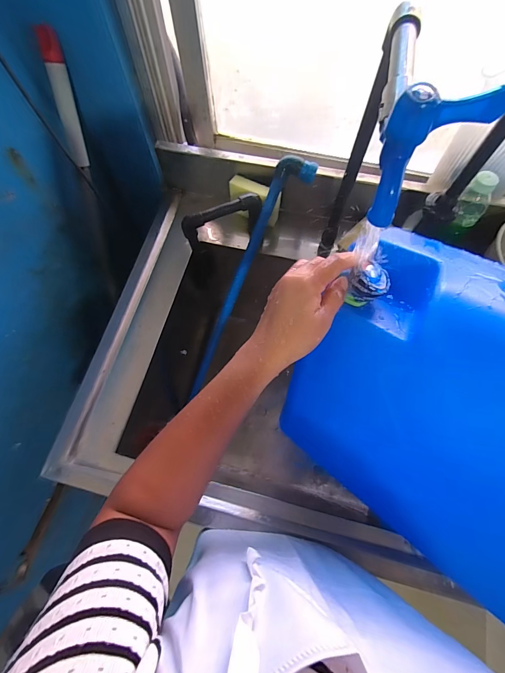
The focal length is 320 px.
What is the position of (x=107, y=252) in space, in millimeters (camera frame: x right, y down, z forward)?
(-331, -192, 720)

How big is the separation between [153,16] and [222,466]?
91.3cm

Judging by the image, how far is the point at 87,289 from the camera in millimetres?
764

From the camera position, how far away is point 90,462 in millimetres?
535

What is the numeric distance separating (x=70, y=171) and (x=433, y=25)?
25.47 inches

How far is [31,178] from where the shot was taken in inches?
21.85

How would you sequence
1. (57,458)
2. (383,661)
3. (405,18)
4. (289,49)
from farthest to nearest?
(289,49) > (57,458) > (405,18) > (383,661)

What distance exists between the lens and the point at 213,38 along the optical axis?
0.546 meters

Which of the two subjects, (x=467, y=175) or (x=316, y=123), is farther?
(x=316, y=123)

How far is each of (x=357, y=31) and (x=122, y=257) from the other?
67.5 centimetres

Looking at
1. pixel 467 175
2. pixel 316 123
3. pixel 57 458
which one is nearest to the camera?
pixel 467 175

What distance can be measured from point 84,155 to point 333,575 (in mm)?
759

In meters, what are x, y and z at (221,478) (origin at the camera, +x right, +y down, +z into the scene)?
(-0.079, 0.362, 0.804)

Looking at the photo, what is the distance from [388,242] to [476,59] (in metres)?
0.345

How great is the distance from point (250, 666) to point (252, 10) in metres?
0.802

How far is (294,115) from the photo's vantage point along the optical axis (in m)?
0.645

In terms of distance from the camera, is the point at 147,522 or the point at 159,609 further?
the point at 147,522

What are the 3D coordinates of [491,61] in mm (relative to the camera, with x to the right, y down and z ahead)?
(325, -375, 431)

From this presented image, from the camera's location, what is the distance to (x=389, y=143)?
8.95 inches

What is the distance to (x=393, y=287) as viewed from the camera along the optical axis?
339 mm

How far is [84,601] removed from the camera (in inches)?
8.49

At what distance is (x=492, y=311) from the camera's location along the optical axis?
25.4cm

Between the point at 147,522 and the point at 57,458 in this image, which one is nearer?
the point at 147,522
